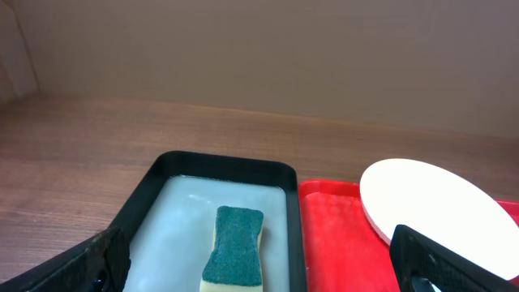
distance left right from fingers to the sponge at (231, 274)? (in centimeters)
2.5 cm to the left, more or less.
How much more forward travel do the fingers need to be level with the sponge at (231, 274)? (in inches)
3.4 in more.
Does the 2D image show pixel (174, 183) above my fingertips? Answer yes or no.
Yes.
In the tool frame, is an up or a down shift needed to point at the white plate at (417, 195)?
It's down in the gripper's frame.
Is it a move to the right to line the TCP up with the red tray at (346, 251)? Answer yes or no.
yes
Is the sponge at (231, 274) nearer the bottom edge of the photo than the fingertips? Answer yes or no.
Yes.
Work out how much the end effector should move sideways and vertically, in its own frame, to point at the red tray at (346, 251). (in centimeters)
The gripper should go 9.9 cm to the right and 16.6 cm down.
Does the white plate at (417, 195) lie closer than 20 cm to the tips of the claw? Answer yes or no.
no
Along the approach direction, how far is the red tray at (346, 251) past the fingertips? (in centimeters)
Around 14.5 cm forward.
